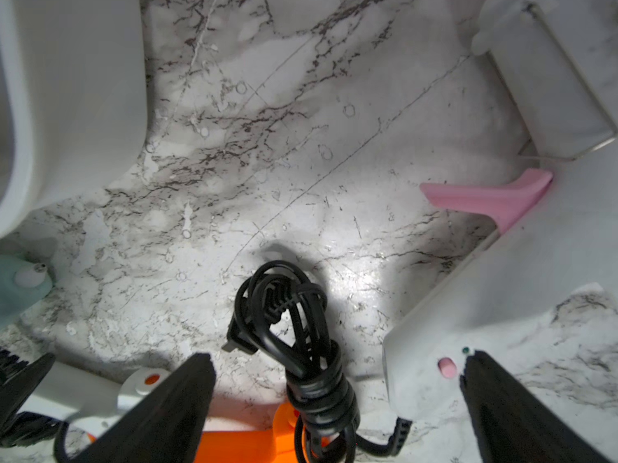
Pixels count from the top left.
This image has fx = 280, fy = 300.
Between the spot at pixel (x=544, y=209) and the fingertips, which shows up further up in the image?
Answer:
The spot at pixel (x=544, y=209)
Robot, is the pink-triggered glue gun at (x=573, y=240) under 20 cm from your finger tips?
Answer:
Yes
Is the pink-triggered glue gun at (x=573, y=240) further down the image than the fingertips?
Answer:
No
